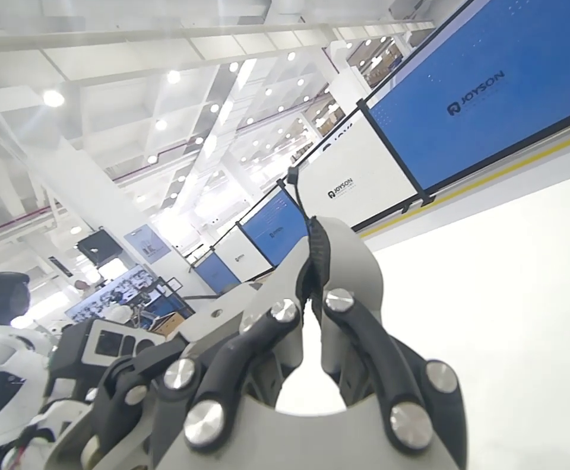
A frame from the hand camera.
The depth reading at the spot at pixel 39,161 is 4.76 m.
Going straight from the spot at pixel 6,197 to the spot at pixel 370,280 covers 6.84 m.
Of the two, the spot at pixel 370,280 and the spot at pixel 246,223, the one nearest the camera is the spot at pixel 370,280.
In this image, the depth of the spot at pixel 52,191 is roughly 4.88 m.
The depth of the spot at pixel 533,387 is 0.18 m.
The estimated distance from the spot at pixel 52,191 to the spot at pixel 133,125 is 1.80 m.
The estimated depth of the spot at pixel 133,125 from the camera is 5.53 m.
